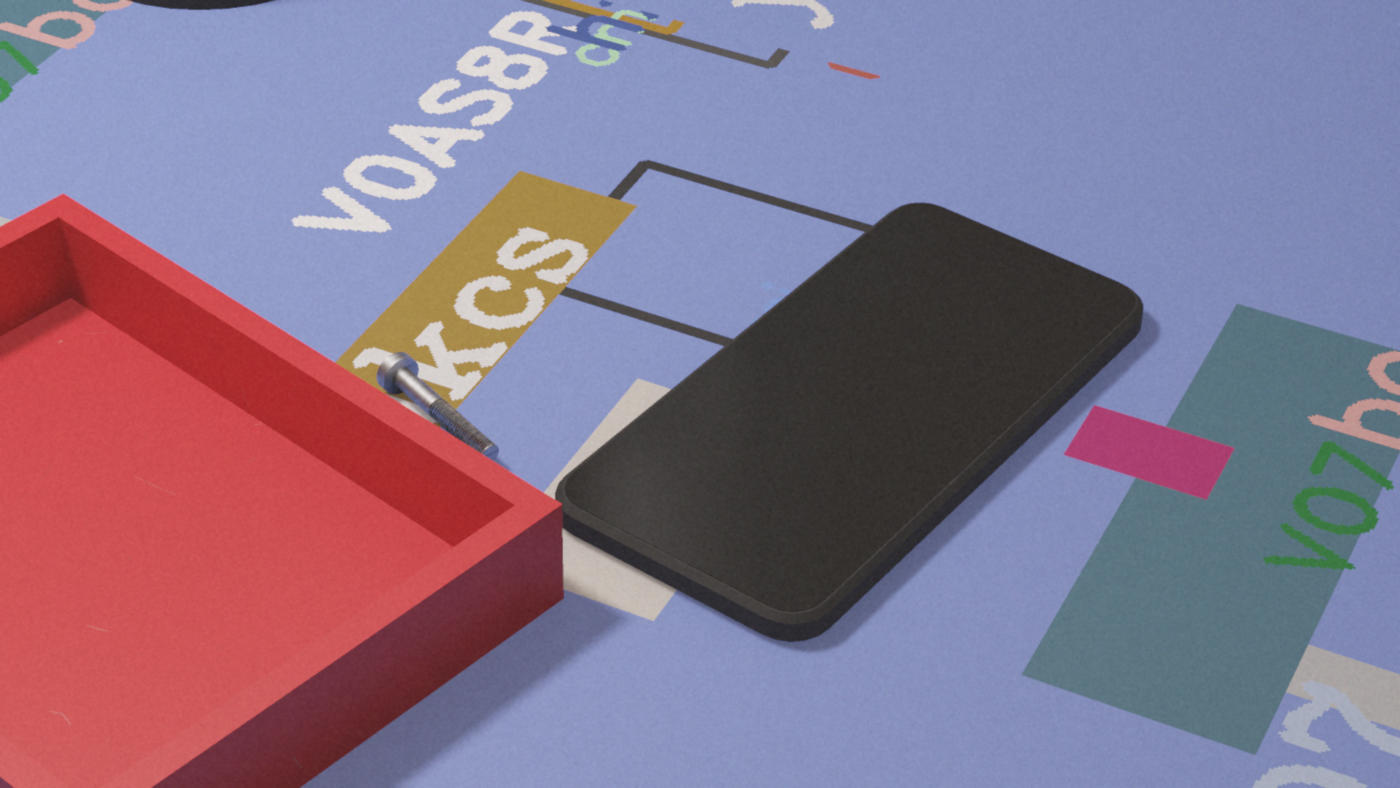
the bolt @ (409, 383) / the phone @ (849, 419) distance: 4 inches
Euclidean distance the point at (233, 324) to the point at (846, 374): 5 inches
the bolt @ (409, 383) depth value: 26 inches
